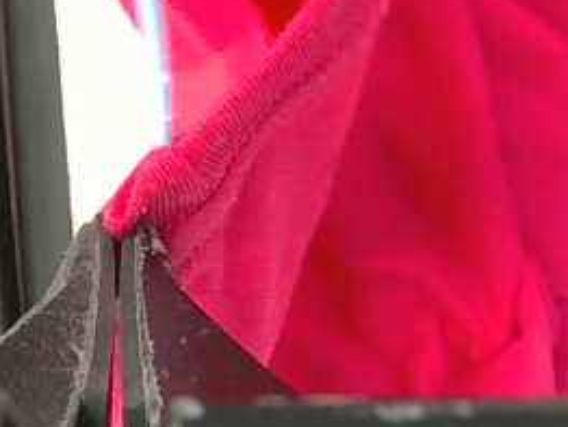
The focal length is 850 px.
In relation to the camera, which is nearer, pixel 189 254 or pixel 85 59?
pixel 189 254

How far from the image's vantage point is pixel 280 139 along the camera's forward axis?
158mm

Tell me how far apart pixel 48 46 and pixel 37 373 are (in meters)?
0.296

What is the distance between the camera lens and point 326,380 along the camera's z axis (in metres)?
0.291

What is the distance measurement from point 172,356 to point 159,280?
0.086ft

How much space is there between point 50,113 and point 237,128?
0.234 metres

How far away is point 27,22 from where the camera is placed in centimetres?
35.6

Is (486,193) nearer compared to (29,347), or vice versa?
(29,347)

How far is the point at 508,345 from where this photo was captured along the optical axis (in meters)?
0.291

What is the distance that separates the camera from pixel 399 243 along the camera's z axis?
0.296 metres

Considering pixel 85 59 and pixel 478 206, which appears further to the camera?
pixel 85 59

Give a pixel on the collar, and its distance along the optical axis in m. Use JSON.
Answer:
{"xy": [276, 96], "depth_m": 0.148}

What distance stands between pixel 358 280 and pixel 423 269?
0.070 ft

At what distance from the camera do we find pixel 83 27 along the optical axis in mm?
347

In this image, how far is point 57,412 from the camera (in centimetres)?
7.3

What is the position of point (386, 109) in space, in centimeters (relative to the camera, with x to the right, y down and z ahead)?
(3.4, -3.6, 29.4)

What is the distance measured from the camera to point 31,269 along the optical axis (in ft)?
1.193

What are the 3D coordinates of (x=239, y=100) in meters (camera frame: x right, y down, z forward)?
(-0.008, -0.019, 0.141)
